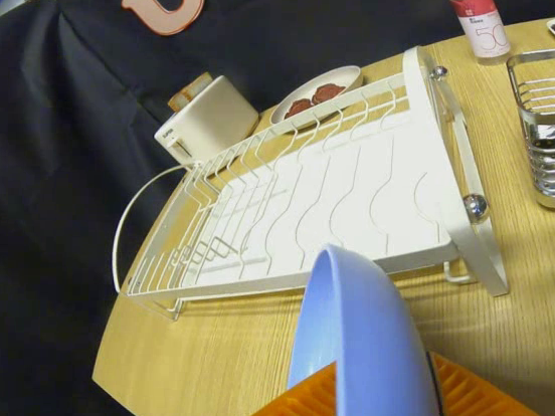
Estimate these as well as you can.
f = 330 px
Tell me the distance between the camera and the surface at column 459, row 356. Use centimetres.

16.7 cm.

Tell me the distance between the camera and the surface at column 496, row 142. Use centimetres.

26.3 cm.

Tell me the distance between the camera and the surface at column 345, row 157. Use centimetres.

40.1 cm.

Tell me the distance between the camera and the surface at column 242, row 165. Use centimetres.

59.1 cm.

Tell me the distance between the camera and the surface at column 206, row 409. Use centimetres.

28.5 cm.

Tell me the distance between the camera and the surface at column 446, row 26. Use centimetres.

52.5 cm.

